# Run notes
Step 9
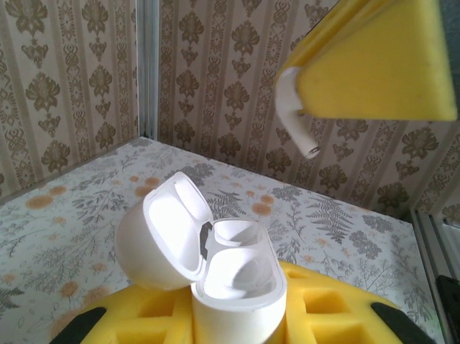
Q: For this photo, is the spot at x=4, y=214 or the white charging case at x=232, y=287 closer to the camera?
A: The white charging case at x=232, y=287.
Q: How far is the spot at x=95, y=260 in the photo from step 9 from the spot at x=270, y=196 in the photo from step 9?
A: 36.2 centimeters.
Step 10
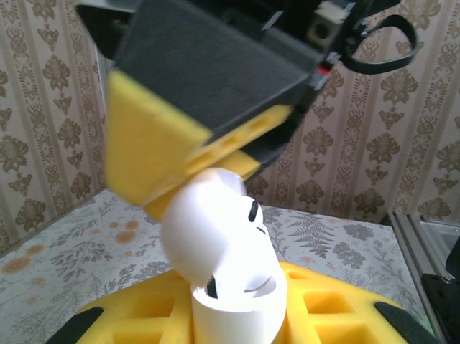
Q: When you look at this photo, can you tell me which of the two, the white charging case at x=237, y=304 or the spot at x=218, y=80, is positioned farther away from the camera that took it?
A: The spot at x=218, y=80.
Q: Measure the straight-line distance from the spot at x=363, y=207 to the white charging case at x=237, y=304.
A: 70.9 centimeters.
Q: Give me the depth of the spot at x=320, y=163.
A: 67.0 centimeters.
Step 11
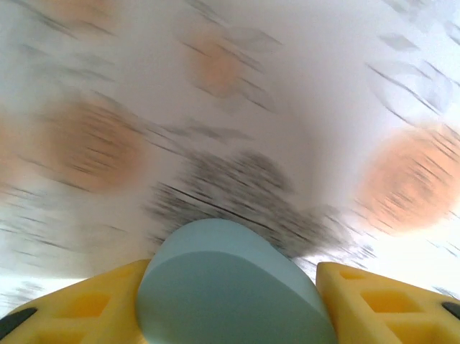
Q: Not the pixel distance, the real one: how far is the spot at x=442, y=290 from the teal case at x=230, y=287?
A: 10.4 centimeters.
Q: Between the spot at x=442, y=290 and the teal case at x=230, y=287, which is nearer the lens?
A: The teal case at x=230, y=287.
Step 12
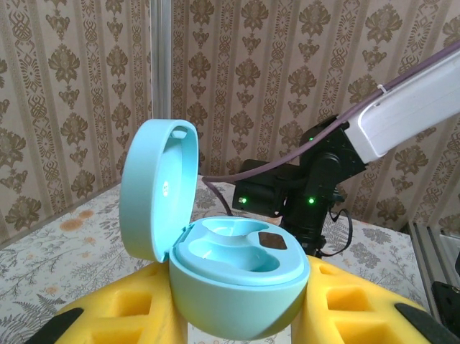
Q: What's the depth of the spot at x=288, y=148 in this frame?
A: 74.8 centimeters.
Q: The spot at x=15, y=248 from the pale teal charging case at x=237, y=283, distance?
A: 58.4 centimeters.
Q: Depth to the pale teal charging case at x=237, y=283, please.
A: 6.6 centimeters.
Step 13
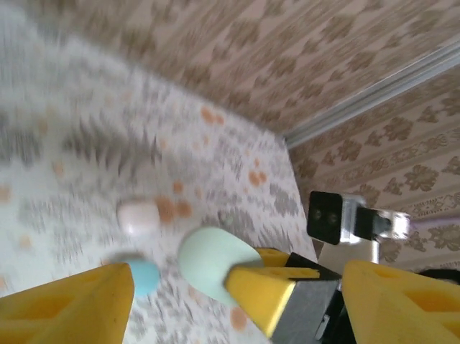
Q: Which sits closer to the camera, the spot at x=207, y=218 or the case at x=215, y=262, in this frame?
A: The case at x=215, y=262.
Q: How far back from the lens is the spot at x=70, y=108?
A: 38.2 centimeters.
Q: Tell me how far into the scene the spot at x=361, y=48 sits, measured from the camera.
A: 62.6 centimeters.
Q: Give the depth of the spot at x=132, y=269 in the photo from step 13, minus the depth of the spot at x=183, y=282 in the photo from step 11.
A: 26.6 centimeters.
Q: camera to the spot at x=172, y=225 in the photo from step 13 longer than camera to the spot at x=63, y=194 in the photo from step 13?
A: Yes.
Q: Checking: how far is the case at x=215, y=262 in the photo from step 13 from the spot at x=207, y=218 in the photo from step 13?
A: 32.9 centimeters.
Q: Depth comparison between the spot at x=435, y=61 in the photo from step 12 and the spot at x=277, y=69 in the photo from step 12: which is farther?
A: The spot at x=277, y=69 in the photo from step 12.
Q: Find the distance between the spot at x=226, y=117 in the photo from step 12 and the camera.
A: 78.6 centimeters.
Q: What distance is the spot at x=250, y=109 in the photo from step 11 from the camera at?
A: 8.2 centimeters.
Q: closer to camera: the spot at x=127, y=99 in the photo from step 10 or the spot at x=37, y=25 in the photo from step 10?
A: The spot at x=127, y=99 in the photo from step 10.
